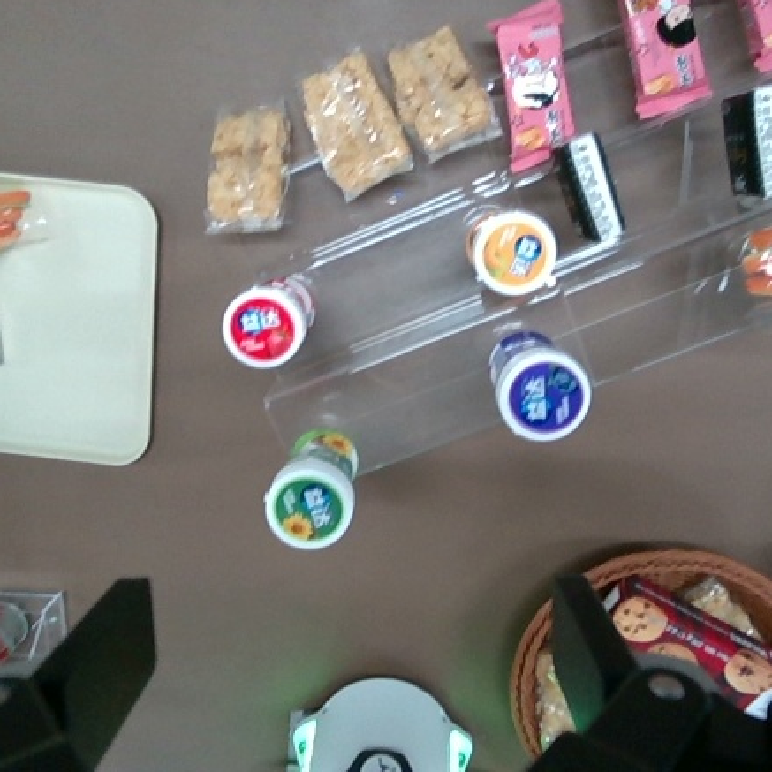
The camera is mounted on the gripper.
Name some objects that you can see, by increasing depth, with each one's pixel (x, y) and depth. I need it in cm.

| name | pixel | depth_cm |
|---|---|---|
| black and white package | [589, 189] | 47.0 |
| wrapped brown snack bar | [438, 98] | 55.3 |
| wrapped brown snack bar | [361, 142] | 56.3 |

